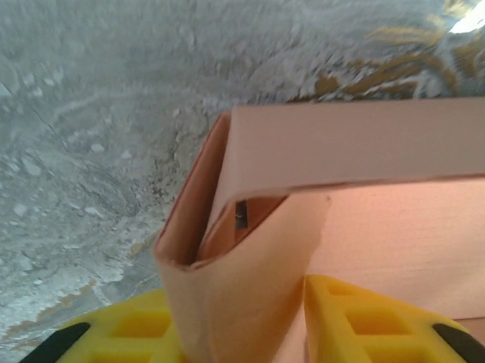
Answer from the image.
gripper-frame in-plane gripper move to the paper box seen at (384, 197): right by 3.4 centimetres, up by 2.7 centimetres
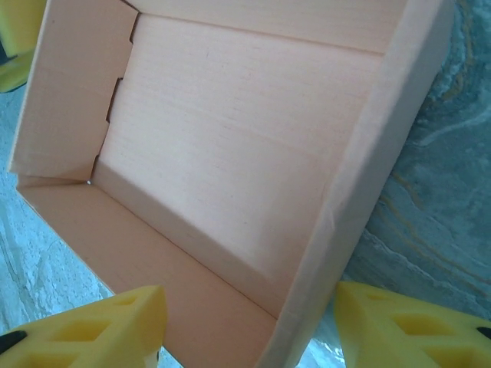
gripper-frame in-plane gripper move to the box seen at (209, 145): left by 1.7 centimetres, up by 3.1 centimetres
